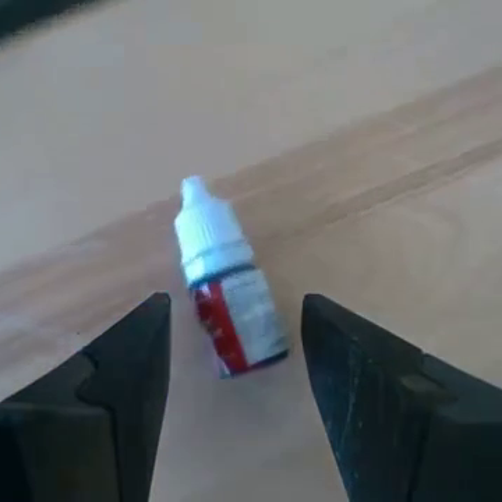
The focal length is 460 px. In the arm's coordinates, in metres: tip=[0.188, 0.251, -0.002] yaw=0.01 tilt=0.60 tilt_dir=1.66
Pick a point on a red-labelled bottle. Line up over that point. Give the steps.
Red-labelled bottle: pixel (223, 285)
Going straight down, the gripper lands at: (234, 327)
Gap right in the picture: about -0.002 m
Gap up in the picture: about 0.008 m
Picture right, in the arm's axes = (cos(yaw), sin(yaw)) = (cos(0.01), sin(0.01)) = (1.000, 0.010)
Picture up, in the arm's axes = (-sin(yaw), cos(yaw)) = (-0.010, 1.000)
Move = gap right * picture right + gap up * picture up = -0.002 * (1.000, 0.010) + 0.008 * (-0.010, 1.000) = (-0.002, 0.008) m
Goal = tip + move = (0.188, 0.251) + (-0.002, 0.008) = (0.186, 0.259) m
Distance to move = sqrt((-0.002)^2 + 0.008^2) = 0.008 m
Lined up to begin with (within 0.02 m)? 0.008 < 0.02, so yes
